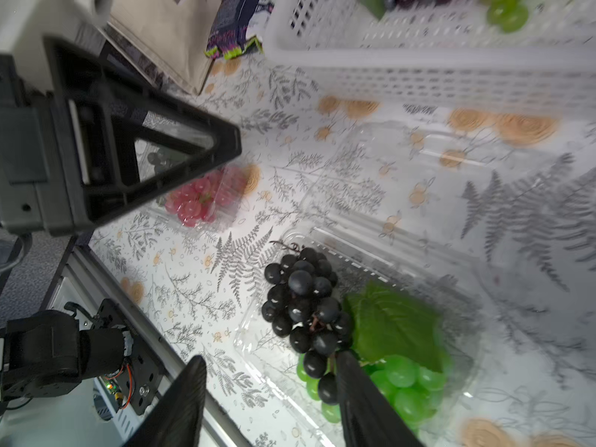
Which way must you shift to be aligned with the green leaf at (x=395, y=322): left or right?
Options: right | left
right
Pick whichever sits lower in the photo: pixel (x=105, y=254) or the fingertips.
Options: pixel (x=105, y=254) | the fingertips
the fingertips
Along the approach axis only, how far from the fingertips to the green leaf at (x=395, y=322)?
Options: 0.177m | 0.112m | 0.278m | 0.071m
0.071m
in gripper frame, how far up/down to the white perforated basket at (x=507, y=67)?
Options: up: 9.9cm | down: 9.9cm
up: 9.9cm
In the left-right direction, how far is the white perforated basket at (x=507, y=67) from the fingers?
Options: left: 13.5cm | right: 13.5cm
right: 13.5cm
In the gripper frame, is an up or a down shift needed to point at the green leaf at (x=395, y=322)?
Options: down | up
down
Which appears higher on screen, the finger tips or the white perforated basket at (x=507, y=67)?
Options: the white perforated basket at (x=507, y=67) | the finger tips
the white perforated basket at (x=507, y=67)
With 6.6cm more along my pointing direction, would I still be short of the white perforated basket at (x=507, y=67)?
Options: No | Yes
Yes
